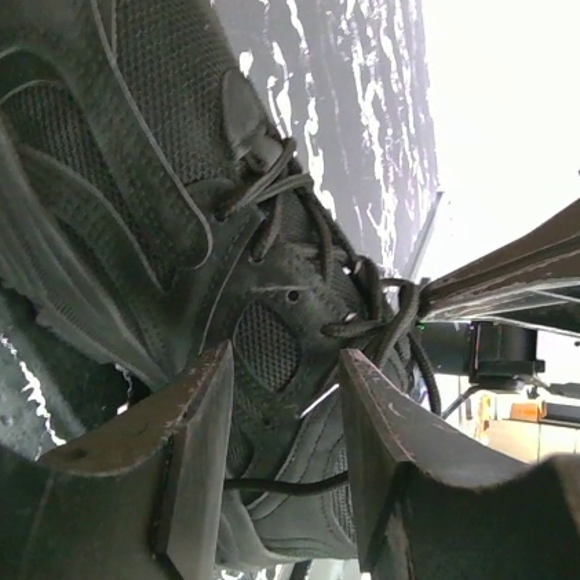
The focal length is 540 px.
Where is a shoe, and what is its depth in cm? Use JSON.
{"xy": [117, 170], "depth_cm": 13.6}
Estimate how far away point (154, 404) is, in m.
0.098
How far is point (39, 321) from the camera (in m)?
0.176
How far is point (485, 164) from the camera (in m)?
0.794
